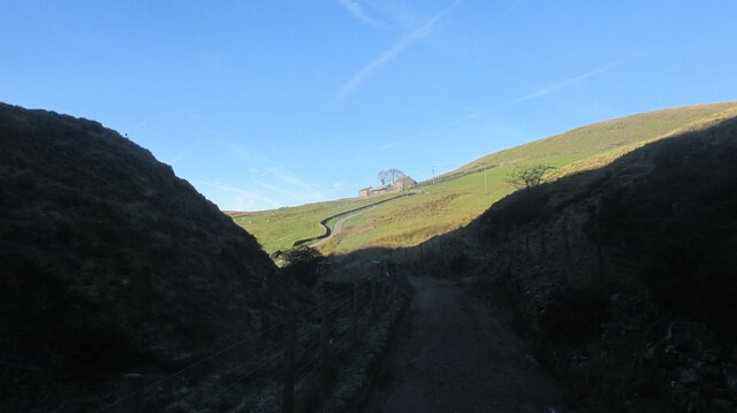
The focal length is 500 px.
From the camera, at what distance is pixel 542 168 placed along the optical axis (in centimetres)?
5550

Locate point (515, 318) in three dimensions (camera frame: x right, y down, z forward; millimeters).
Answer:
(4735, 3603, 16172)

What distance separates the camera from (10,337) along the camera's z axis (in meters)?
9.70

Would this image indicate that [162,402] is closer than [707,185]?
Yes

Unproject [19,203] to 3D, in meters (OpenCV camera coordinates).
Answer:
(-9.02, -0.09, 12.94)

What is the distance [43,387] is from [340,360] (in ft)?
18.7

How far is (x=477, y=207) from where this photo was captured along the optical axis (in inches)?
2712

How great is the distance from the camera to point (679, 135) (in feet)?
106

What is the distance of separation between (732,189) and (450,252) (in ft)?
94.0

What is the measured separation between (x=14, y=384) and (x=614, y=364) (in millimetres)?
10842

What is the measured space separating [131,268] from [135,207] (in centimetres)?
397

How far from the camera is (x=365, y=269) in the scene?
36.8m

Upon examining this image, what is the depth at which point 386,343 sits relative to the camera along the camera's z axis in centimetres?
1348

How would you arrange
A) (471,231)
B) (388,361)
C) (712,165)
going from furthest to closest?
(471,231) → (712,165) → (388,361)

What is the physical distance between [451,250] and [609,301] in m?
29.1

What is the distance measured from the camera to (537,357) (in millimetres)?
12336

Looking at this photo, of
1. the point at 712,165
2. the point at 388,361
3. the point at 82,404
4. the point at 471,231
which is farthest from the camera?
the point at 471,231

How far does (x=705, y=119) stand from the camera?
38250 mm

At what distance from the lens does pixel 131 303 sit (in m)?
12.5

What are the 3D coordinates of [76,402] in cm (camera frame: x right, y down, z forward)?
(-550, 369, 945)

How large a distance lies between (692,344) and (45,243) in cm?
1366

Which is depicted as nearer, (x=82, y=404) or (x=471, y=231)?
(x=82, y=404)

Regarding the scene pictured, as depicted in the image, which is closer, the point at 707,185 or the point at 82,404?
the point at 82,404
